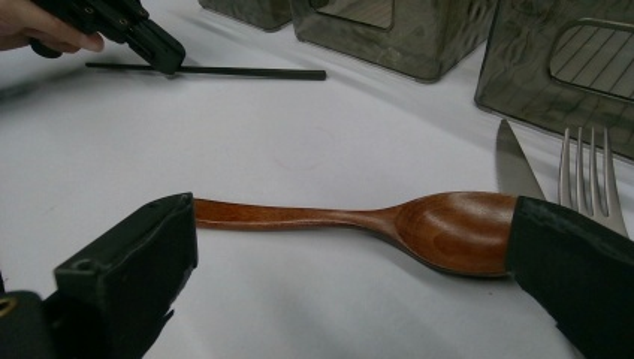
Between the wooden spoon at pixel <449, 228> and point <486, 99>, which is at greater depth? point <486, 99>
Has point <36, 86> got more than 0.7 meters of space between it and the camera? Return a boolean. false
